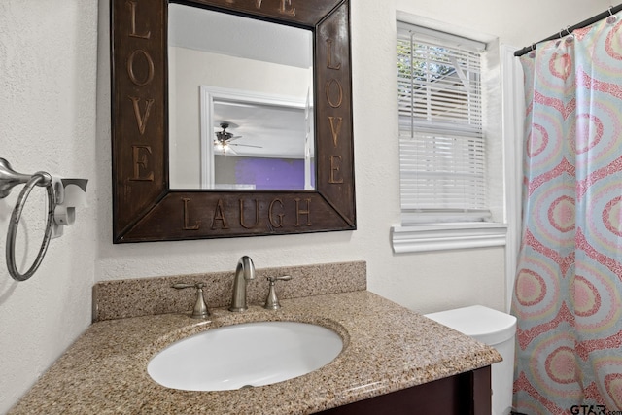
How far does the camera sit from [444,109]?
1.60 m

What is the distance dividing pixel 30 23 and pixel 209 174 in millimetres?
544

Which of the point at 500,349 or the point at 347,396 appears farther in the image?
the point at 500,349

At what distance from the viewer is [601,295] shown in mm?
1283

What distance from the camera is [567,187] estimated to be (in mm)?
1438

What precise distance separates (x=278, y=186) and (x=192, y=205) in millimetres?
283

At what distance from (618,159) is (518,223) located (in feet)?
1.50

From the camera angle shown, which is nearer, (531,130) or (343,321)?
(343,321)

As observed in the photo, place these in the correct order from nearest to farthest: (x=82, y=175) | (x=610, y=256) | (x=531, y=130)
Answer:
(x=82, y=175) < (x=610, y=256) < (x=531, y=130)

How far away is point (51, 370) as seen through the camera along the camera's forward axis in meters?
0.64

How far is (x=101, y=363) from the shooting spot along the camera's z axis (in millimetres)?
673

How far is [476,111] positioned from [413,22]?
1.80ft

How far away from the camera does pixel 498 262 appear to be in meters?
1.58

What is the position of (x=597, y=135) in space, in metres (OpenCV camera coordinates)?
(1.13, -0.28, 1.31)

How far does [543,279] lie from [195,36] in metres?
1.71

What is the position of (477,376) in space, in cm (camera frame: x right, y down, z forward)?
(35, 35, 69)

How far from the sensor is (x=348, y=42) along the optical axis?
1241 millimetres

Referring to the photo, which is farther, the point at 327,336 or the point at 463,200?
the point at 463,200

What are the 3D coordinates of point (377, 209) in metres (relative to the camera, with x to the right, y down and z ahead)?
(0.26, 0.01, 1.31)

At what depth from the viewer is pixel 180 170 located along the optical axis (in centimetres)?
103

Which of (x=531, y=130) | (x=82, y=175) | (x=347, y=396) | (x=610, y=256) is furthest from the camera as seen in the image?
(x=531, y=130)

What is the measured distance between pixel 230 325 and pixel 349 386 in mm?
478

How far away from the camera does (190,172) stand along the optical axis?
1043 millimetres
